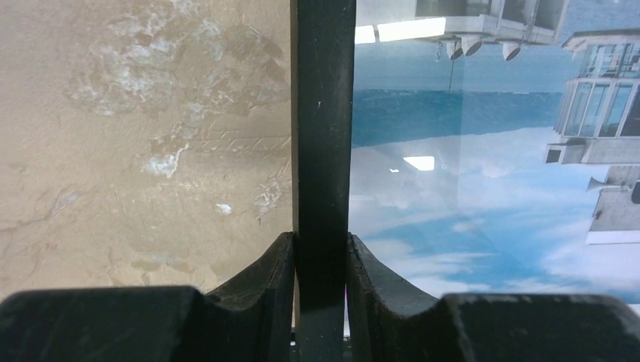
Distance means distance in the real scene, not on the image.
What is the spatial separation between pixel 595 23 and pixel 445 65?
9.1 centimetres

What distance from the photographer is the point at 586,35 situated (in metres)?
0.194

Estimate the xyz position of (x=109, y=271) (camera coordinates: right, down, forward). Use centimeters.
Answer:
(-15.4, 6.1, 23.1)

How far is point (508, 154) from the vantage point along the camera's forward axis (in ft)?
0.720

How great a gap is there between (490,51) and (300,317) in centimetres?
18.2

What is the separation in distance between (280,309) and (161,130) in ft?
0.521

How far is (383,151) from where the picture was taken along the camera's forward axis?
0.213m

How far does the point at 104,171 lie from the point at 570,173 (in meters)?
0.313

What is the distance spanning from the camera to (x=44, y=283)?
22.9 centimetres

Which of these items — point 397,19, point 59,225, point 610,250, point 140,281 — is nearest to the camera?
point 397,19

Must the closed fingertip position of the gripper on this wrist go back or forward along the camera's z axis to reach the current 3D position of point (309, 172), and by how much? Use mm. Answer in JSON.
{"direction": "back", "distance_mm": 27}

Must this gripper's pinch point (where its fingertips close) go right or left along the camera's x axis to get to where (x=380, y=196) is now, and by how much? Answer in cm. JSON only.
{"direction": "right", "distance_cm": 3.9}

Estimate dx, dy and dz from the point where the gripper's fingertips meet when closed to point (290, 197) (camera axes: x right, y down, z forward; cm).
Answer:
(-2.2, -1.8, 7.3)

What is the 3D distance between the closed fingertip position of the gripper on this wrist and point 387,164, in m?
0.089

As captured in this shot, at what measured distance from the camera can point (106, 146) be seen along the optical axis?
19.9 cm

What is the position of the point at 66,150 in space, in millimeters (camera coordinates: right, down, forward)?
(-159, -22, 198)

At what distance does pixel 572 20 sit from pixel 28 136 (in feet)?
1.083

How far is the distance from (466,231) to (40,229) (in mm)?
294

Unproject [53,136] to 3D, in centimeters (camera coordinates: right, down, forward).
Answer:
(-16.4, -3.0, 19.5)

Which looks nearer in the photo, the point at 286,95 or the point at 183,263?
the point at 286,95

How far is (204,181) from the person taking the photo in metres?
0.213

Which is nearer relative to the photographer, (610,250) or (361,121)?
(361,121)

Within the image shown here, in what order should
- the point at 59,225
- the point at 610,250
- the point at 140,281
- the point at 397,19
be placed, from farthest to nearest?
the point at 610,250 → the point at 140,281 → the point at 59,225 → the point at 397,19

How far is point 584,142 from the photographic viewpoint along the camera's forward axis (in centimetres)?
22.1

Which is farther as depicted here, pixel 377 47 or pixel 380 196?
pixel 380 196

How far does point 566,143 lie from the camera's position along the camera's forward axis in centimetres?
22.0

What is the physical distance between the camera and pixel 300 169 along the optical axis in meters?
0.120
